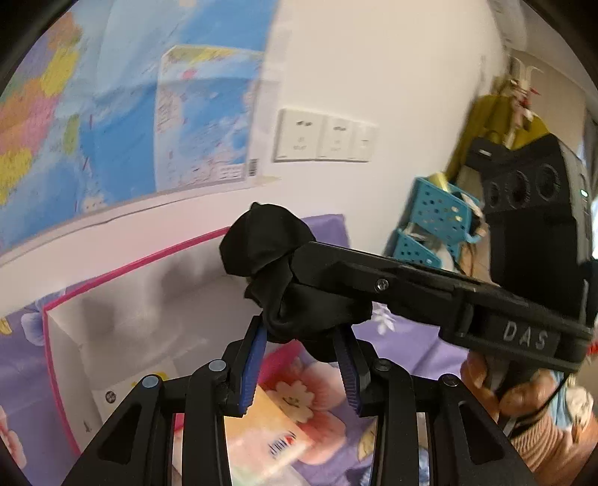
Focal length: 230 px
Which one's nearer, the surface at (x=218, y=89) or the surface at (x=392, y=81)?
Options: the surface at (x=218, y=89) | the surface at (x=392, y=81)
the surface at (x=218, y=89)
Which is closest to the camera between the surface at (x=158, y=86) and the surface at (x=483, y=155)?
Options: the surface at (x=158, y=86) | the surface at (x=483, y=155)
the surface at (x=158, y=86)
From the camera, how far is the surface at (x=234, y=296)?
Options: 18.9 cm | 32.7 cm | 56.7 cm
32.7 cm
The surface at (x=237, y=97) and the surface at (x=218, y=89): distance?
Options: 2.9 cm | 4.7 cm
2.9 cm
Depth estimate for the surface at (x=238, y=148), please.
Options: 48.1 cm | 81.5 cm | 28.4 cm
28.4 cm
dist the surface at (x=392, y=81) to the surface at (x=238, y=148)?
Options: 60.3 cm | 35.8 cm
35.8 cm
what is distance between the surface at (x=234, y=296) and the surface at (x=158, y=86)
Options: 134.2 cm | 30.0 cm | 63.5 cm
30.0 cm
